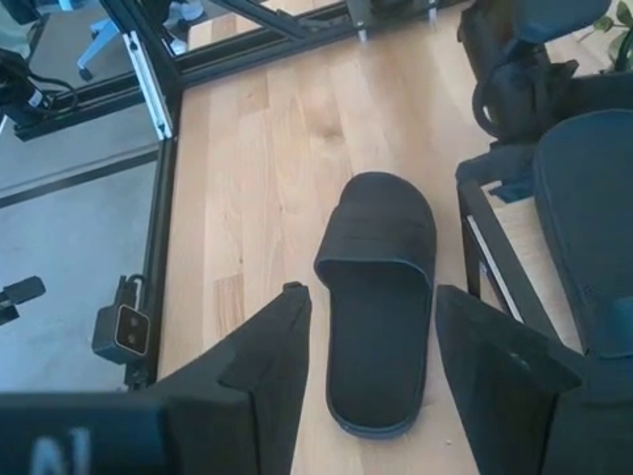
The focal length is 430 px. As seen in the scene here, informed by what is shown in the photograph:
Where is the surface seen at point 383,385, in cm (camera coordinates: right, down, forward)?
(5.4, 12.0, 34.3)

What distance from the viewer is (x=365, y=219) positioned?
39.7 cm

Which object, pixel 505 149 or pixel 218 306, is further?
pixel 218 306

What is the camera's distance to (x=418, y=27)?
2.049 ft

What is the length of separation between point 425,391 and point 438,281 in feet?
0.336

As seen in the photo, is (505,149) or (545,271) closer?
(545,271)

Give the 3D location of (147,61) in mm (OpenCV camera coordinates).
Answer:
(-245, -255, 629)

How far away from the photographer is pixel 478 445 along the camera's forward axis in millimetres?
82

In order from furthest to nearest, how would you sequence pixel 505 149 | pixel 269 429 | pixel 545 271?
pixel 505 149
pixel 545 271
pixel 269 429

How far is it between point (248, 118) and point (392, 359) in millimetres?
412

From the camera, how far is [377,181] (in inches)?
17.44

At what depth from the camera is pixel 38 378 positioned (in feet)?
4.782

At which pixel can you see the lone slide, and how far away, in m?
[377, 297], 0.381 m

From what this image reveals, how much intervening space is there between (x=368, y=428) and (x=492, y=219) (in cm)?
19.6

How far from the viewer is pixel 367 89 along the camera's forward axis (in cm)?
58.1

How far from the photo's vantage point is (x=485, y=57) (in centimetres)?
33.6

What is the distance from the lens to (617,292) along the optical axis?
19.0 centimetres

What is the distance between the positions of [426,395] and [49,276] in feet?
5.803
